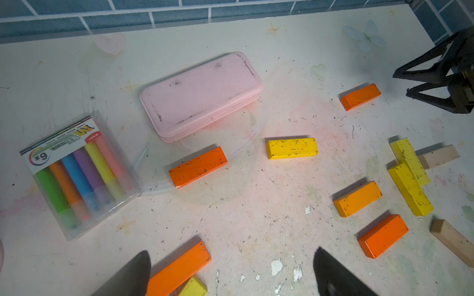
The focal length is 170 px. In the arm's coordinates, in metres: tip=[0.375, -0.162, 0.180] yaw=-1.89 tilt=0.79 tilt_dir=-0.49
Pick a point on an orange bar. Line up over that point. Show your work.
Orange bar: at (186, 265)
Going straight down, the gripper lands at: (213, 227)
Error right in the picture ≈ -0.035 m
Error up in the picture ≈ -0.044 m
Picture right, in the arm's axes = (cos(yaw), sin(yaw)) = (cos(-1.89), sin(-1.89)) = (-0.314, -0.949)
Picture up, in the arm's axes = (-sin(yaw), cos(yaw)) = (0.949, -0.314)
Move = error right · picture right + error up · picture up = -0.035 · (-0.314, -0.949) + (-0.044) · (0.949, -0.314) = (-0.031, 0.047) m
New position = tip + move = (0.375, -0.162) + (-0.031, 0.047) = (0.344, -0.115) m
Distance to move = √((-0.031)² + 0.047²) = 0.056 m
Lined up already (within 0.02 m)? 0.056 ≥ 0.02, so no
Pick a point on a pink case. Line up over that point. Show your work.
Pink case: at (196, 97)
Going straight down, the gripper lands at: (213, 227)
Error right in the picture ≈ -0.036 m
Error up in the picture ≈ 0.187 m
Picture right, in the arm's axes = (cos(yaw), sin(yaw)) = (cos(-1.89), sin(-1.89)) = (-0.314, -0.949)
Picture up, in the arm's axes = (-sin(yaw), cos(yaw)) = (0.949, -0.314)
Move = error right · picture right + error up · picture up = -0.036 · (-0.314, -0.949) + 0.187 · (0.949, -0.314) = (0.189, -0.025) m
New position = tip + move = (0.375, -0.162) + (0.189, -0.025) = (0.564, -0.187) m
Distance to move = √(0.189² + (-0.025)²) = 0.191 m
Lined up already (within 0.02 m)? 0.191 ≥ 0.02, so no
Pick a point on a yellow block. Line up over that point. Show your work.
Yellow block: at (415, 197)
Going straight down, the gripper lands at: (213, 227)
Error right in the picture ≈ 0.361 m
Error up in the picture ≈ 0.045 m
Picture right, in the arm's axes = (cos(yaw), sin(yaw)) = (cos(-1.89), sin(-1.89)) = (-0.314, -0.949)
Picture up, in the arm's axes = (-sin(yaw), cos(yaw)) = (0.949, -0.314)
Move = error right · picture right + error up · picture up = 0.361 · (-0.314, -0.949) + 0.045 · (0.949, -0.314) = (-0.071, -0.357) m
New position = tip + move = (0.375, -0.162) + (-0.071, -0.357) = (0.304, -0.519) m
Distance to move = √((-0.071)² + (-0.357)²) = 0.364 m
Lined up already (within 0.02 m)? 0.364 ≥ 0.02, so no
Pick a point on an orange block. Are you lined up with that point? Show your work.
Orange block: at (389, 231)
Going straight down, the gripper lands at: (213, 227)
Error right in the picture ≈ 0.293 m
Error up in the picture ≈ -0.008 m
Picture right, in the arm's axes = (cos(yaw), sin(yaw)) = (cos(-1.89), sin(-1.89)) = (-0.314, -0.949)
Picture up, in the arm's axes = (-sin(yaw), cos(yaw)) = (0.949, -0.314)
Move = error right · picture right + error up · picture up = 0.293 · (-0.314, -0.949) + (-0.008) · (0.949, -0.314) = (-0.100, -0.276) m
New position = tip + move = (0.375, -0.162) + (-0.100, -0.276) = (0.275, -0.438) m
Distance to move = √((-0.100)² + (-0.276)²) = 0.294 m
Lined up (within 0.02 m)? 0.294 ≥ 0.02, so no
